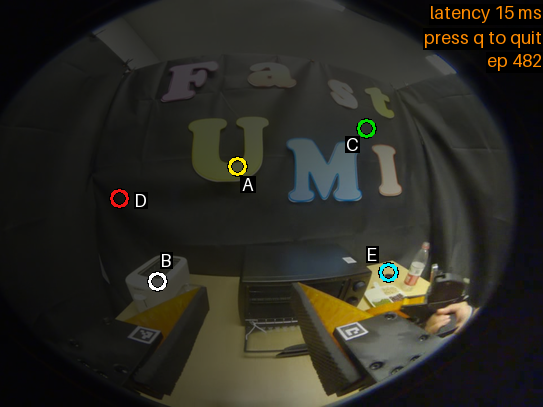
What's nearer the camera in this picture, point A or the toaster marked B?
Closer: the toaster marked B
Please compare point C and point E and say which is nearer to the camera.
point E
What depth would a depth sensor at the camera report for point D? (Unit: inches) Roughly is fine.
About 23 inches.
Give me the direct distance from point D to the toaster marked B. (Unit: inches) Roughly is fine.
21 inches or so.
